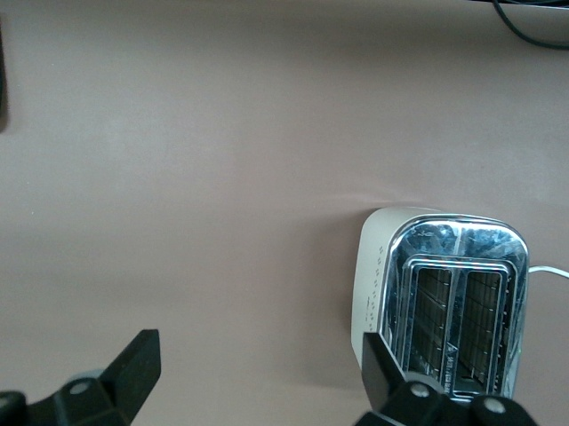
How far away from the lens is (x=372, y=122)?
52.4 centimetres

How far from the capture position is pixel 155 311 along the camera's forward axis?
554 mm

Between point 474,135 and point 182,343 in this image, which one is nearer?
point 474,135

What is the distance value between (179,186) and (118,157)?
10.5 centimetres

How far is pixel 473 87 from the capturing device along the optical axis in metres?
0.518

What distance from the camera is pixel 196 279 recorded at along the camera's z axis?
54.8 centimetres

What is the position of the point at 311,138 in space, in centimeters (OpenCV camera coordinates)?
(3.8, -11.6, 52.7)

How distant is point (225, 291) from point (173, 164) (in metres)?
0.216

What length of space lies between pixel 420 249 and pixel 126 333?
1.560 feet

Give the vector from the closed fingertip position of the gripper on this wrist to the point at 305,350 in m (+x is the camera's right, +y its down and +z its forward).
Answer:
(0.041, 0.161, 0.392)

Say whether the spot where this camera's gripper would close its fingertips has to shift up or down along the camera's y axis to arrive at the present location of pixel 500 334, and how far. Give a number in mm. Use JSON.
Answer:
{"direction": "down", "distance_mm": 70}

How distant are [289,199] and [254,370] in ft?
0.939

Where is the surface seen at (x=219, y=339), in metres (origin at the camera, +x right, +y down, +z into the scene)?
(-0.110, 0.203, 0.556)

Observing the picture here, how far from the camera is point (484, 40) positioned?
0.512m

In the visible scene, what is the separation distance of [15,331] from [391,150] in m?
0.674

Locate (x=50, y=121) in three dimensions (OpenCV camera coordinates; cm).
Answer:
(-36.9, -14.6, 53.1)

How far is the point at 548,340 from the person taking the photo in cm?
55.0

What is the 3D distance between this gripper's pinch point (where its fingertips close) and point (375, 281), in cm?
26.0

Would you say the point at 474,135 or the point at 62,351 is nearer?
the point at 474,135

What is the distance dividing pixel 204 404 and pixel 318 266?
0.299 m

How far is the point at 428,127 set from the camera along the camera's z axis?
20.63 inches

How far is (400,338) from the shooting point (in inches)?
14.38

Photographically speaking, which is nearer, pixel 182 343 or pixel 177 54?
pixel 177 54

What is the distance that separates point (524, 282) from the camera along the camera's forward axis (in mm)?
360

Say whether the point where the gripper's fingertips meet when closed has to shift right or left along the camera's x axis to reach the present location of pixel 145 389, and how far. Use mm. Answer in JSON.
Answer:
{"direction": "left", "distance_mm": 45}
